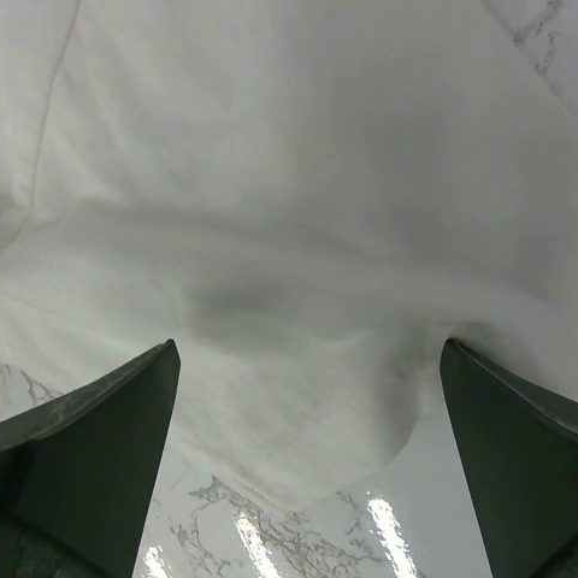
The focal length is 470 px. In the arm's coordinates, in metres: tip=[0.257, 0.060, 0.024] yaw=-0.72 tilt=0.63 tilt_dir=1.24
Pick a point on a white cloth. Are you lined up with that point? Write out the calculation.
White cloth: at (281, 186)
Going straight down, the gripper lands at: (319, 339)
Error right in the picture ≈ -0.012 m
Error up in the picture ≈ 0.052 m
Picture right, in the arm's axes = (cos(yaw), sin(yaw)) = (cos(-0.72), sin(-0.72)) = (0.752, -0.659)
Picture up, in the arm's axes = (-sin(yaw), cos(yaw)) = (0.659, 0.752)
Move = error right × picture right + error up × picture up = -0.012 × (0.752, -0.659) + 0.052 × (0.659, 0.752) = (0.025, 0.047) m
New position = tip + move = (0.257, 0.060) + (0.025, 0.047) = (0.282, 0.107) m
Distance to move = √(0.025² + 0.047²) = 0.053 m
Lined up (within 0.02 m)? 0.053 ≥ 0.02, so no
